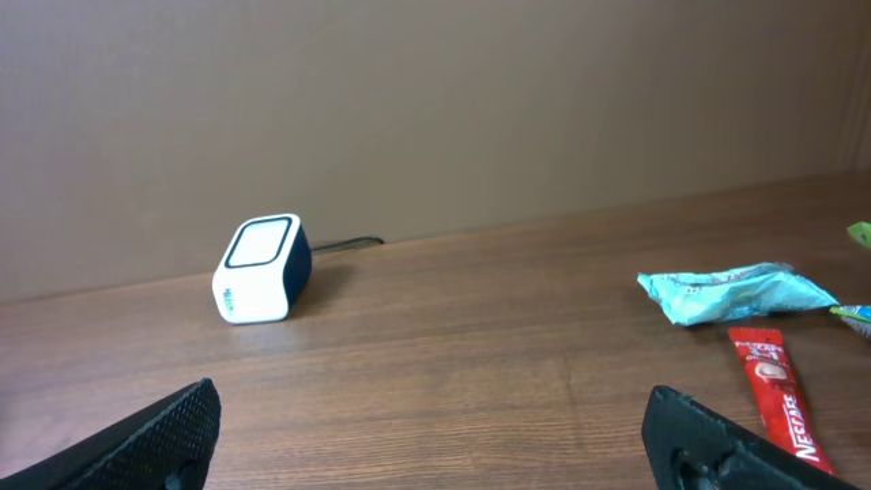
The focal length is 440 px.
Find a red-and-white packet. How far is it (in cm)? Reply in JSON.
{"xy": [757, 342], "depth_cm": 32.9}
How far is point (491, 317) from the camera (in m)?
0.44
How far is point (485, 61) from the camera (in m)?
0.54
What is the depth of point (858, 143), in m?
0.57
